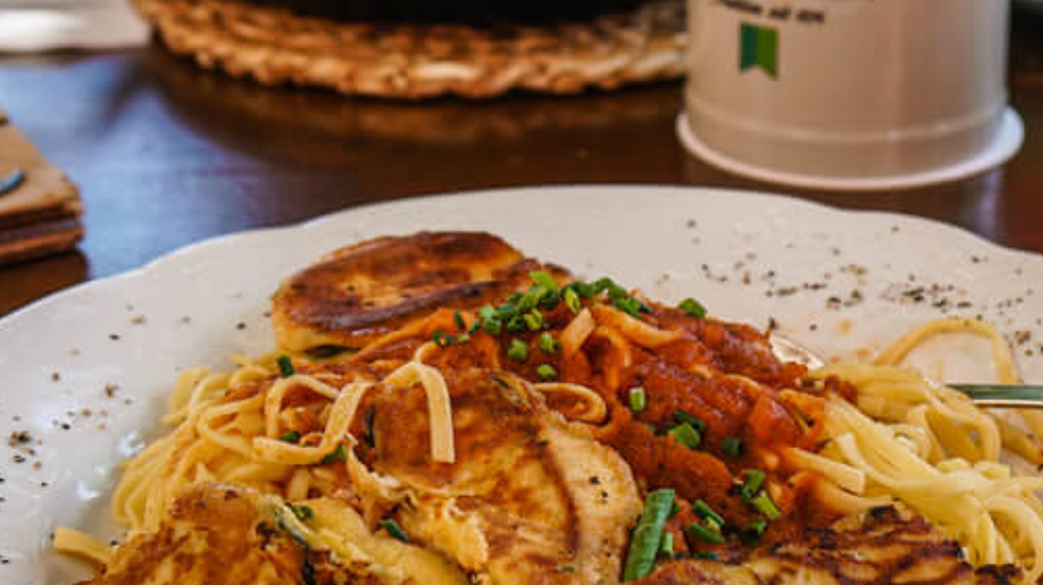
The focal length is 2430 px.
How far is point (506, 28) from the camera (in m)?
0.842
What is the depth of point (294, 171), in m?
0.759
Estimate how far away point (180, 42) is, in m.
0.846
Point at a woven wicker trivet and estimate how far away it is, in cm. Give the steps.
Pixel: (400, 42)
Endpoints: (132, 5), (681, 67)
Apparent span = sqrt((681 - 132)^2 + (67 - 5)^2) = 552 px
Actual span: about 18.8 cm
Depth = focal length * actual span / apparent span = 2430 * 18.8 / 552 = 82.8 cm
